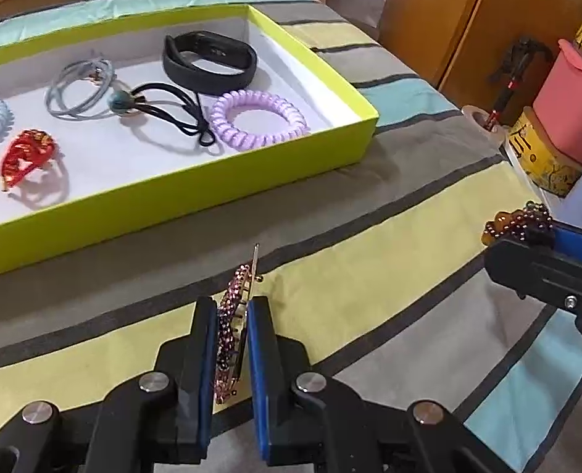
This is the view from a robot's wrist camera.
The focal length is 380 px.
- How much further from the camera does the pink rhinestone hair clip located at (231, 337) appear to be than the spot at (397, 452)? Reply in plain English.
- The pink rhinestone hair clip located at (231, 337) sits 51 millimetres further back.
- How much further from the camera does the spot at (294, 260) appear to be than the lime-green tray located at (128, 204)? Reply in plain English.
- The spot at (294, 260) sits 31 millimetres further back.
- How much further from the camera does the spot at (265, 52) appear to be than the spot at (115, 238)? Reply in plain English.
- The spot at (265, 52) sits 104 millimetres further back.
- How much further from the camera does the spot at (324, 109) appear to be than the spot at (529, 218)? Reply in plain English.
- The spot at (324, 109) sits 91 millimetres further back.
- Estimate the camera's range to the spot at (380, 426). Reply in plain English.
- Close to 74 millimetres.
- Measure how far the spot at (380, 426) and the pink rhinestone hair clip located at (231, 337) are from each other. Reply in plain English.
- They're about 62 millimetres apart.
